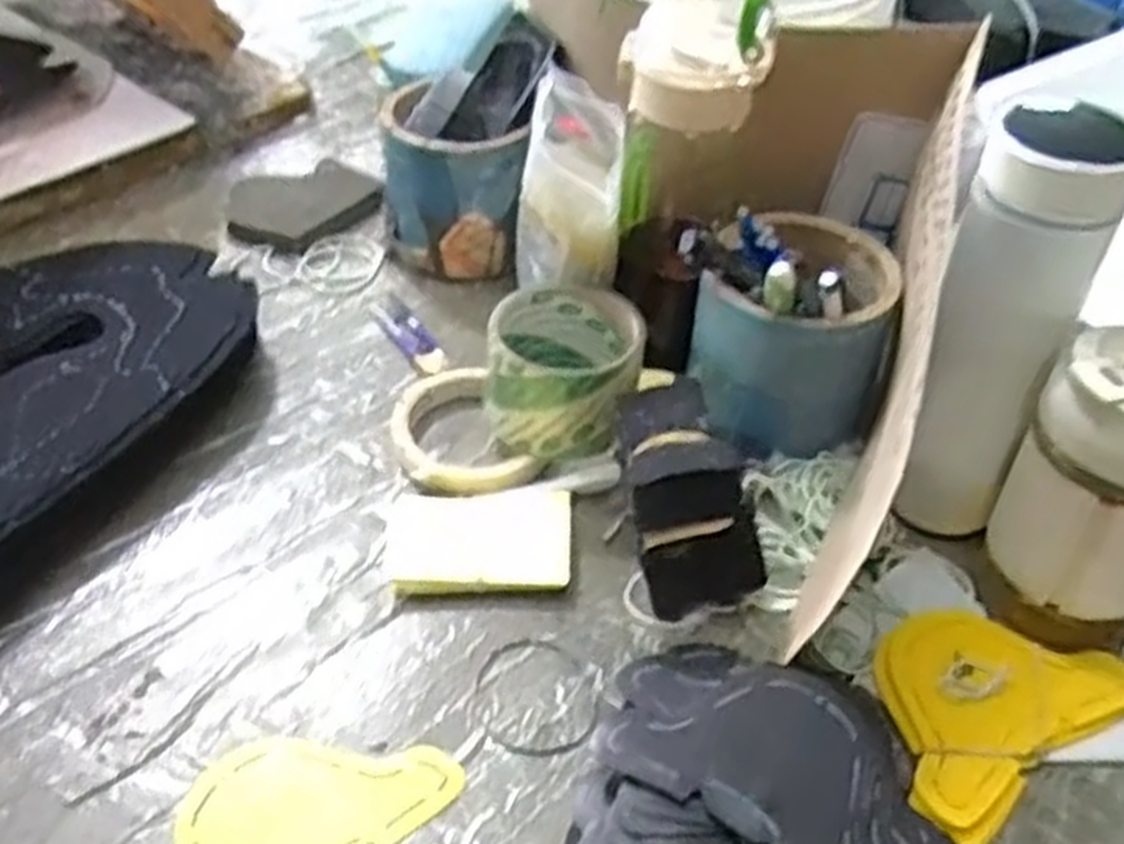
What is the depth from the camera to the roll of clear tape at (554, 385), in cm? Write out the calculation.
Opposite edges: (564, 285), (564, 461)
Real span across the view ~ 10.1 cm
Span in the image = 461 - 285 = 176 px
Focal length ~ 1100 px
Depth = focal length * real span / span in the image = 1100 * 10.1 / 176 = 63.1 cm
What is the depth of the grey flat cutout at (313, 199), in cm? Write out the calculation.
Opposite edges: (227, 225), (383, 187)
Real span across the view ~ 11.8 cm
Span in the image = sqrt((383 - 227)**2 + (225 - 187)**2) = 161 px
Depth = focal length * real span / span in the image = 1100 * 11.8 / 161 = 80.6 cm
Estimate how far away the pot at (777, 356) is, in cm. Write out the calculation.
Opposite edges: (793, 212), (793, 456)
Real span across the view ~ 13.8 cm
Span in the image = 456 - 212 = 244 px
Depth = focal length * real span / span in the image = 1100 * 13.8 / 244 = 62.2 cm
